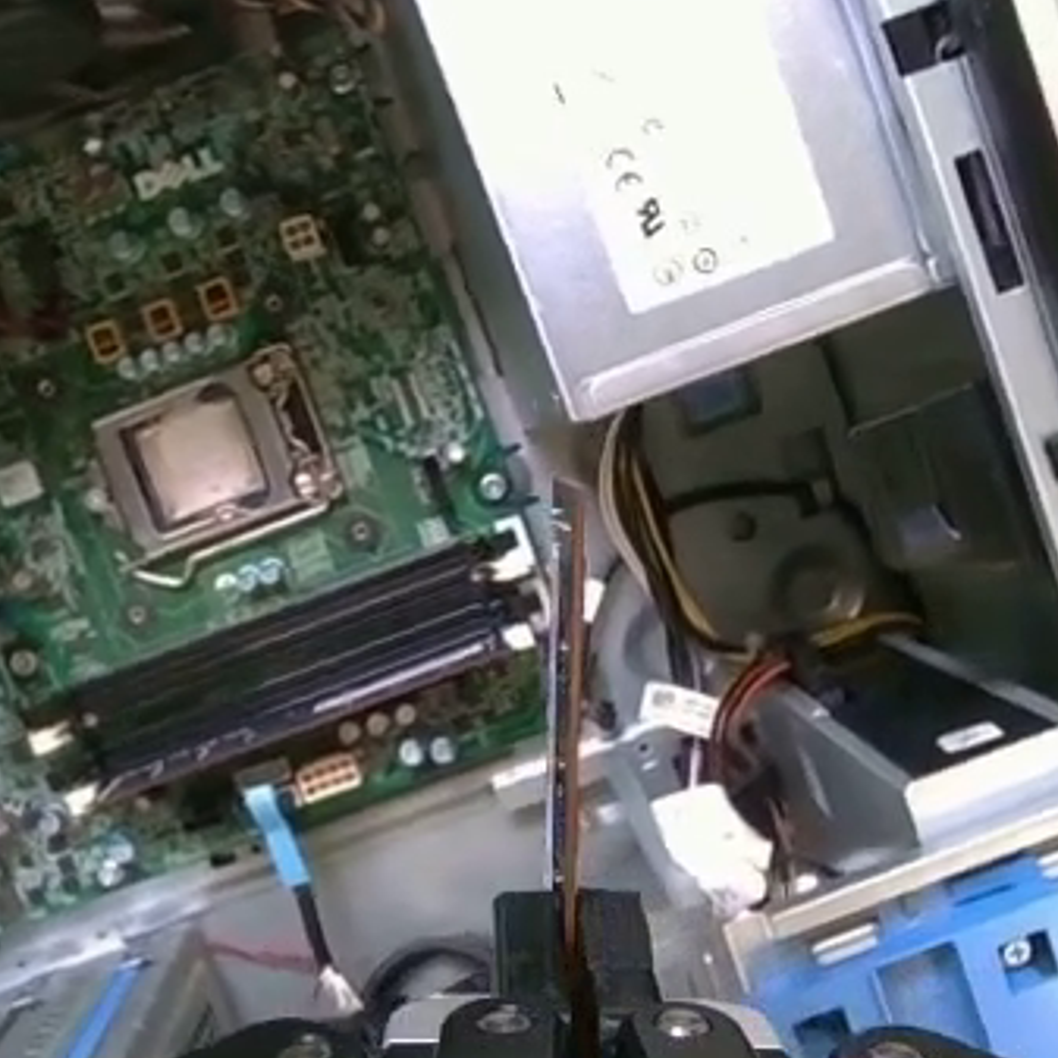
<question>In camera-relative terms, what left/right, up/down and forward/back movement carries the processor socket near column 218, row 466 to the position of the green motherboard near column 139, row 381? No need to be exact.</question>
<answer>Left: 2 cm / up: 3 cm / forward: 0 cm</answer>
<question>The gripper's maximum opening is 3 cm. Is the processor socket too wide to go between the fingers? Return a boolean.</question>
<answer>True</answer>
